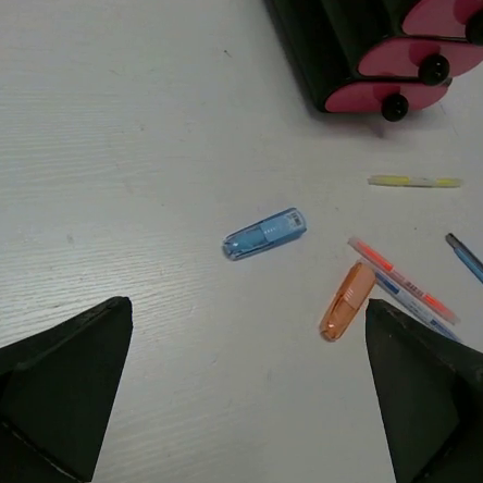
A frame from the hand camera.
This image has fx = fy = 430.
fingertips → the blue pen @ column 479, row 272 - 44.3 cm
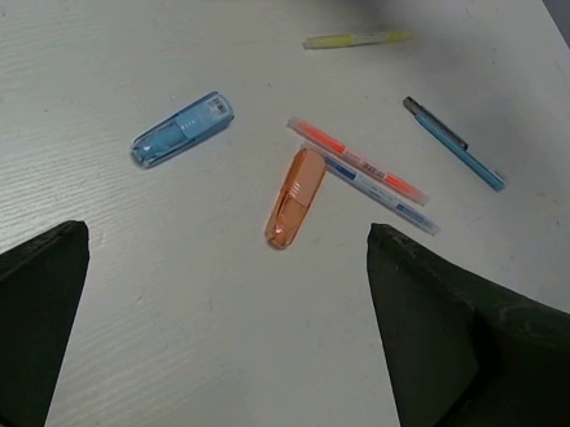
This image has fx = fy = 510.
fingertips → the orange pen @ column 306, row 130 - 29.0 cm
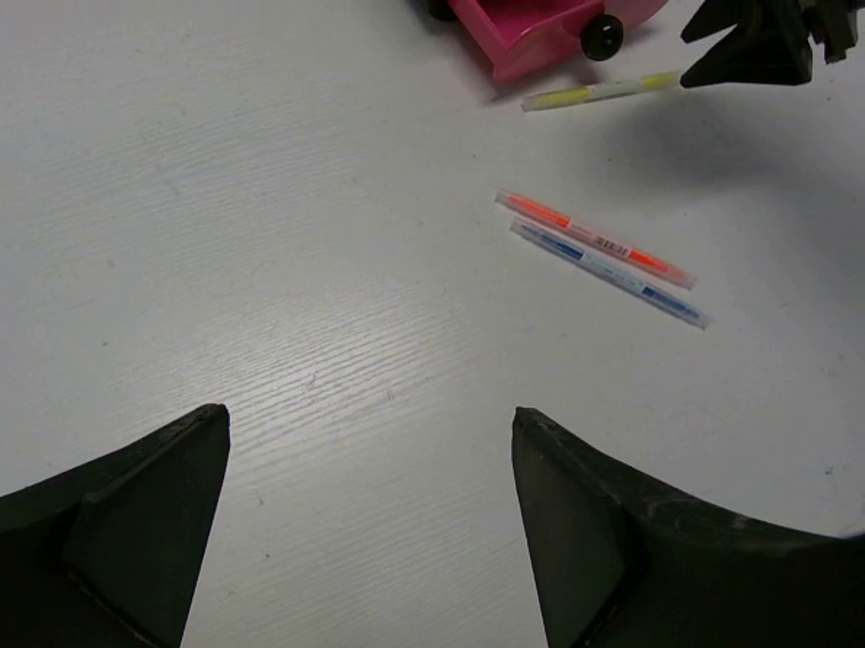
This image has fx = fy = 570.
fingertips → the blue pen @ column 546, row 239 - 28.9 cm
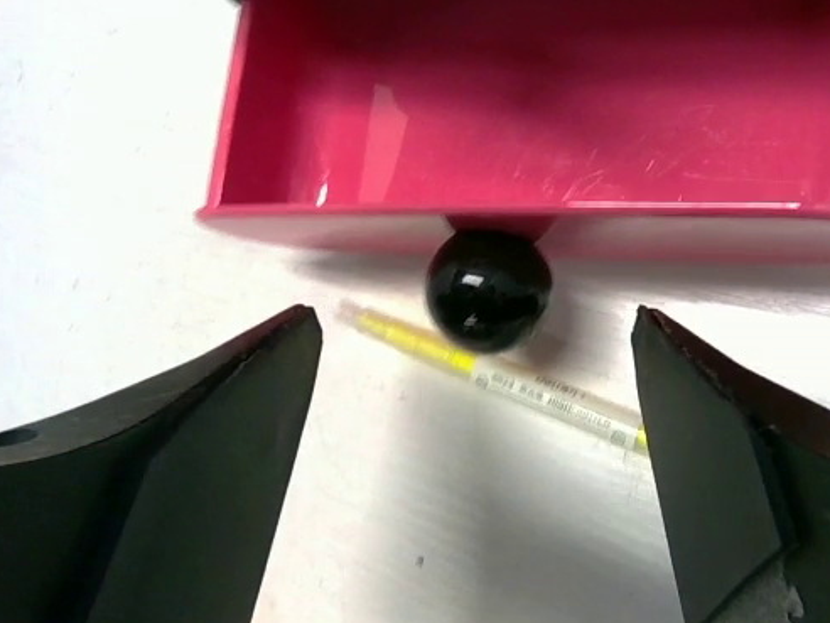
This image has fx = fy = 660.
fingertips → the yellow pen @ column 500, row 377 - 4.4 cm
